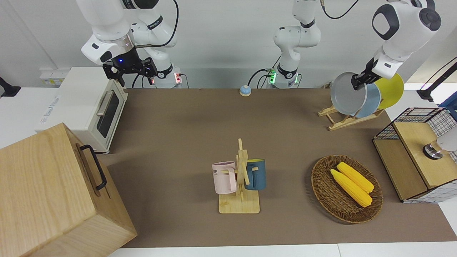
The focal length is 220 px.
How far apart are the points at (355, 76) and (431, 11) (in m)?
0.277
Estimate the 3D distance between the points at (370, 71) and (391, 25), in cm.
17.4
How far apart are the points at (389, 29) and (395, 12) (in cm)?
4.7
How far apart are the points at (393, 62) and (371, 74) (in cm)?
8.9
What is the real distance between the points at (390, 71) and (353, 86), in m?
0.198
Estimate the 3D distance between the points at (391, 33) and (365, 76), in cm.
18.1
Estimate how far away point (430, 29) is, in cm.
60.7
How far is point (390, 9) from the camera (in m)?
0.669
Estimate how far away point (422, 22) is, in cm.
60.5
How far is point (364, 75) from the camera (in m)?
0.827
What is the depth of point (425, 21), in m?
0.603
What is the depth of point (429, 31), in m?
0.609
